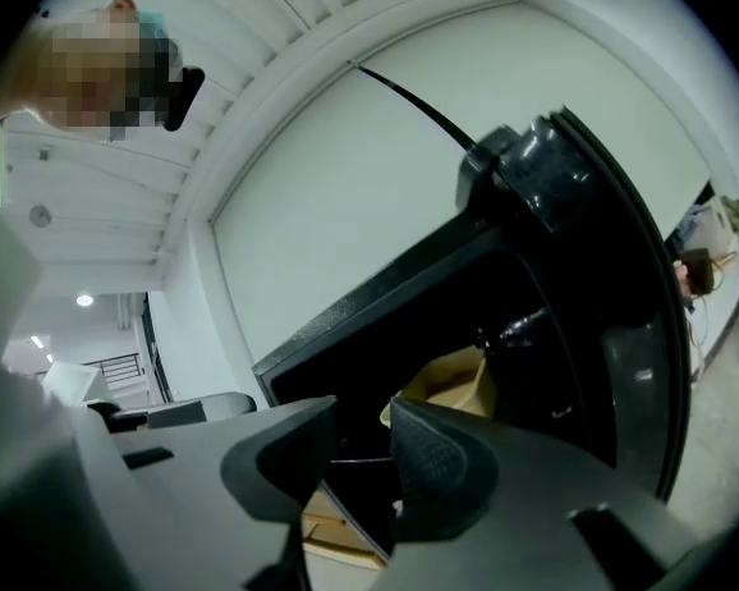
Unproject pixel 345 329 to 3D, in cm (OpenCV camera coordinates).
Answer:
(-2.1, 3.1, 17.1)

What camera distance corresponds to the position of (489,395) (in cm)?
16.5

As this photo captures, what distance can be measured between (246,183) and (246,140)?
34.3cm

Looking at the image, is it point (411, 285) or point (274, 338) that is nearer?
point (411, 285)

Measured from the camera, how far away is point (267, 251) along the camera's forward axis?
115.0 cm

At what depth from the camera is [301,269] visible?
1.044 metres

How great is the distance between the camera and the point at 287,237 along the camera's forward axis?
1.084 meters

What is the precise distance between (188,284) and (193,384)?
3.302 ft

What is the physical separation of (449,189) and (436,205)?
9.1 cm

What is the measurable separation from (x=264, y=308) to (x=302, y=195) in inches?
30.04

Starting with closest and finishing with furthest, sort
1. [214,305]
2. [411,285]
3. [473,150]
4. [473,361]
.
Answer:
[473,150] → [411,285] → [473,361] → [214,305]

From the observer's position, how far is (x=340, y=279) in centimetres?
94.9

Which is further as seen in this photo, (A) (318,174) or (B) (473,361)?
(A) (318,174)

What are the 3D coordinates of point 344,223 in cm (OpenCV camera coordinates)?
(-12.3, -36.4, 93.5)

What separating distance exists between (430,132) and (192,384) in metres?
2.757

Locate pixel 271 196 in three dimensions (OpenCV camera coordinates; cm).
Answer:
(-65.2, -67.6, 113.9)

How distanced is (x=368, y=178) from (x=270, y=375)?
3.139ft

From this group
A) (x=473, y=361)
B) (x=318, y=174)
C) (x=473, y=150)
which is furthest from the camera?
(x=318, y=174)

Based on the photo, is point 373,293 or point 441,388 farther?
point 441,388

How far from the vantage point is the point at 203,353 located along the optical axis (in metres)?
1.234

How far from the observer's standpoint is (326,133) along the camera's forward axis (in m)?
0.973

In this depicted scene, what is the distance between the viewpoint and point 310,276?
1.021 metres

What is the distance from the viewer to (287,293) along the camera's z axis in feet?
3.573
